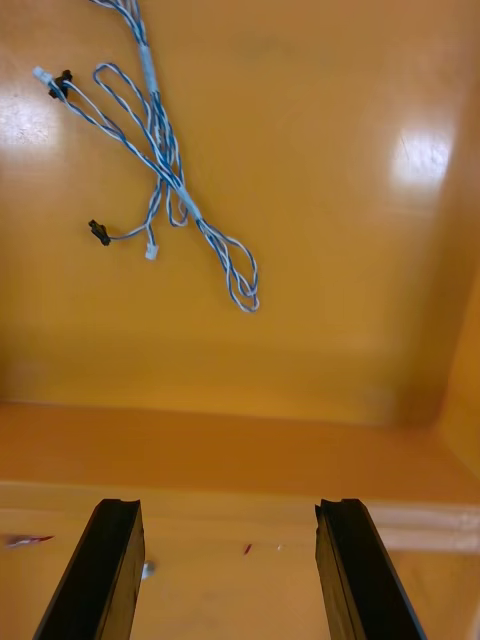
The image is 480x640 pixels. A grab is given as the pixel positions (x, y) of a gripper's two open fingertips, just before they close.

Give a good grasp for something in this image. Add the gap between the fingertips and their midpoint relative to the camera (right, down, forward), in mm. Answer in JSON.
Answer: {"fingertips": [[82, 246], [121, 216]], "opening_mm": 27, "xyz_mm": [-69, -47, 212]}

